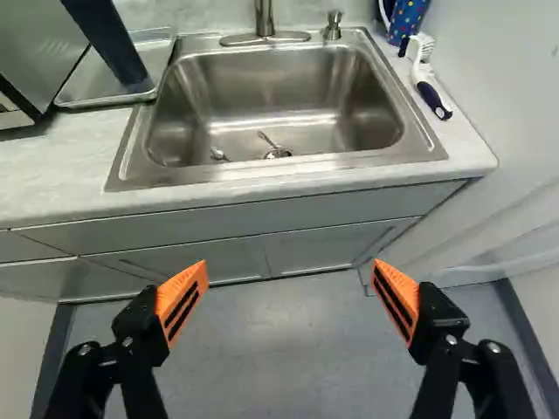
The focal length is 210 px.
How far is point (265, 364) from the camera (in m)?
0.96
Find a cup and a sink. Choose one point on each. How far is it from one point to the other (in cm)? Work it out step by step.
Cup: at (109, 44), depth ≈ 42.1 cm
Sink: at (332, 92), depth ≈ 67.8 cm
Gap across the image ≈ 51.6 cm
Depth gap = 67.8 − 42.1 = 25.7 cm
Total distance = √(gap across the image² + depth gap²) = √(51.6² + 25.7²) = 57.6 cm
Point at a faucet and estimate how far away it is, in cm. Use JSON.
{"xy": [264, 19], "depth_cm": 55.4}
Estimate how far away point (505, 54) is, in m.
0.34
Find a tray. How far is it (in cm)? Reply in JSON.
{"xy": [94, 83], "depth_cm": 49.5}
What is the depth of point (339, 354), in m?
0.98
